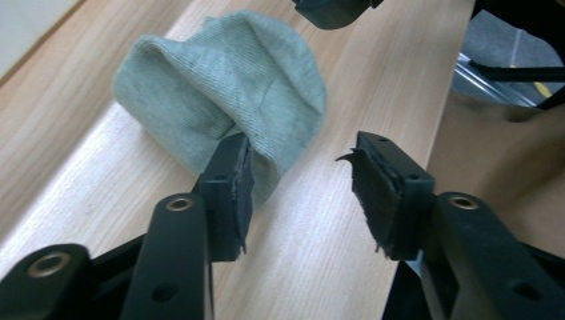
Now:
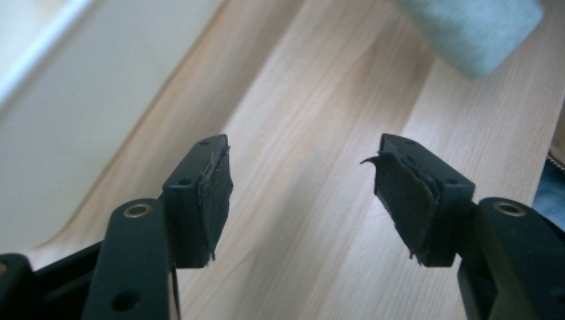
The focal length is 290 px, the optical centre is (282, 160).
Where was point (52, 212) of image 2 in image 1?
out of view
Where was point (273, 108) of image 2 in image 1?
[111, 169]
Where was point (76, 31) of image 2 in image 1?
out of view
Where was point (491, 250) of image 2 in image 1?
on the gripper
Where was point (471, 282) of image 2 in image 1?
on the gripper
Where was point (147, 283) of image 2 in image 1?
on the gripper
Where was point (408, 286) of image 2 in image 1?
out of view
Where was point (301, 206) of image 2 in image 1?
hidden
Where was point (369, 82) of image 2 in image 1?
hidden
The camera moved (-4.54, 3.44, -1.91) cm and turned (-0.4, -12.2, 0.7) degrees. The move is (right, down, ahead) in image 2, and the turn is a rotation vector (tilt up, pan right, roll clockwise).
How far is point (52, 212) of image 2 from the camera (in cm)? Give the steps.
Same point in image 1: out of view, so can't triangulate
Depth by eye ≈ 12.9 cm
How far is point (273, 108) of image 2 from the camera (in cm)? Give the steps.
Same point in image 1: (111, 169)
Lens distortion: small
Corrected for the turn = (111, 169) rotated by (0.4, 12.2, -0.7) degrees = (186, 168)
Parallax in x = 186 - 273 = -87 px
Pixels from centre = 186 - 282 = -96 px
Depth = (focal length · move right - pixels from centre · move ahead) / parallax = (290 · (-4.54) - (-96) · (-1.91)) / (-87) = (-1316.6 - 183.36) / (-87) = -1499.96 / (-87) = 17.2 cm
